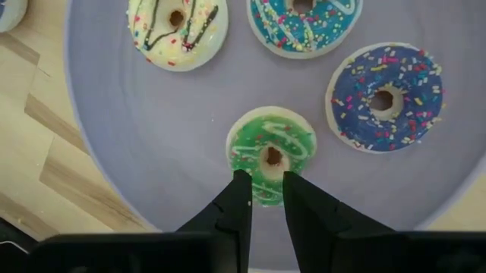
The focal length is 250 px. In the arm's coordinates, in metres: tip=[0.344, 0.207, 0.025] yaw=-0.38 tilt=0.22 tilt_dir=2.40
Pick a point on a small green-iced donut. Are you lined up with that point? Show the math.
Small green-iced donut: pixel (271, 152)
Going straight down, the gripper lands at: (271, 169)
Error right in the picture ~ 0.000 m
Error up in the picture ~ 0.008 m
Picture right, in the arm's axes = (cos(yaw), sin(yaw)) = (cos(-0.38), sin(-0.38)) = (0.929, -0.371)
Picture up, in the arm's axes = (-sin(yaw), cos(yaw)) = (0.371, 0.929)
Move = error right * picture right + error up * picture up = 0.000 * (0.929, -0.371) + 0.008 * (0.371, 0.929) = (0.003, 0.007) m
Goal = tip + move = (0.344, 0.207) + (0.003, 0.007) = (0.347, 0.214) m
Distance to move = sqrt(0.003**2 + 0.007**2) = 0.008 m
Lined up (within 0.02 m)? 0.008 < 0.02, so yes
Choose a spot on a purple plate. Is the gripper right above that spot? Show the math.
Purple plate: pixel (137, 130)
Going straight down, the gripper lands at: (271, 169)
Error right in the picture ~ -0.077 m
Error up in the picture ~ 0.012 m
Picture right, in the arm's axes = (cos(yaw), sin(yaw)) = (cos(-0.38), sin(-0.38)) = (0.929, -0.371)
Picture up, in the arm's axes = (-sin(yaw), cos(yaw)) = (0.371, 0.929)
Move = error right * picture right + error up * picture up = -0.077 * (0.929, -0.371) + 0.012 * (0.371, 0.929) = (-0.067, 0.040) m
Goal = tip + move = (0.344, 0.207) + (-0.067, 0.040) = (0.277, 0.247) m
Distance to move = sqrt((-0.067)**2 + 0.040**2) = 0.078 m
Lined up (within 0.02 m)? 0.078 >= 0.02, so no
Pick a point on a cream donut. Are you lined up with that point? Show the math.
Cream donut: pixel (177, 27)
Going straight down, the gripper lands at: (271, 169)
Error right in the picture ~ -0.048 m
Error up in the picture ~ 0.065 m
Picture right, in the arm's axes = (cos(yaw), sin(yaw)) = (cos(-0.38), sin(-0.38)) = (0.929, -0.371)
Picture up, in the arm's axes = (-sin(yaw), cos(yaw)) = (0.371, 0.929)
Move = error right * picture right + error up * picture up = -0.048 * (0.929, -0.371) + 0.065 * (0.371, 0.929) = (-0.020, 0.078) m
Goal = tip + move = (0.344, 0.207) + (-0.020, 0.078) = (0.324, 0.285) m
Distance to move = sqrt((-0.020)**2 + 0.078**2) = 0.081 m
Lined up (within 0.02 m)? 0.081 >= 0.02, so no
